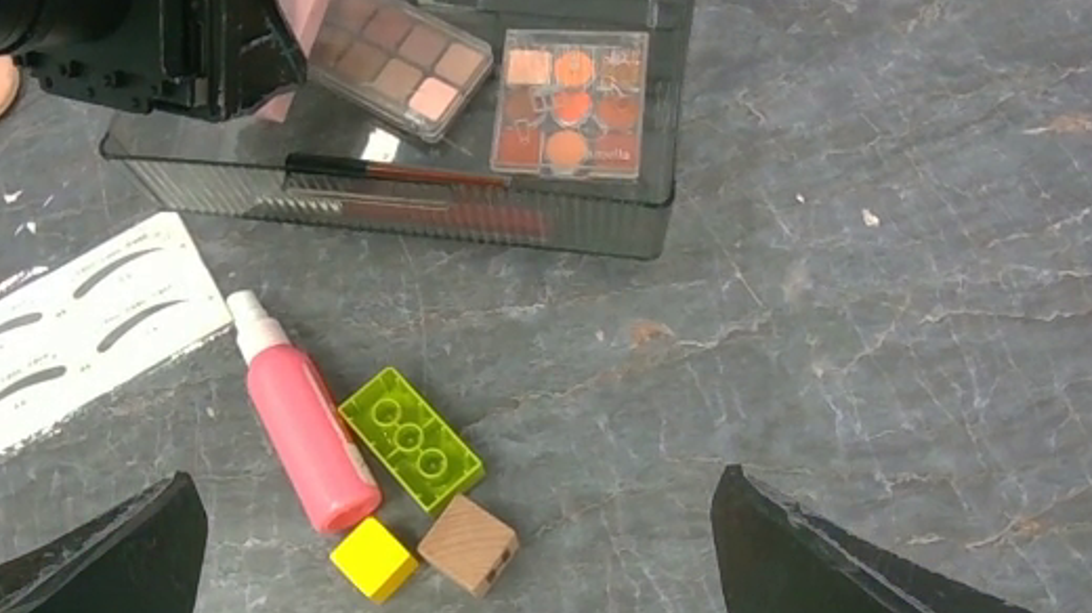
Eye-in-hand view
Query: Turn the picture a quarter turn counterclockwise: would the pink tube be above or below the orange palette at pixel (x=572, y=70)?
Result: below
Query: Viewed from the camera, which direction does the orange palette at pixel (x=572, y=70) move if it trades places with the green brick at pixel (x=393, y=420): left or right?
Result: left
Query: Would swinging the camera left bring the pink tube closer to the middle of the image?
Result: yes
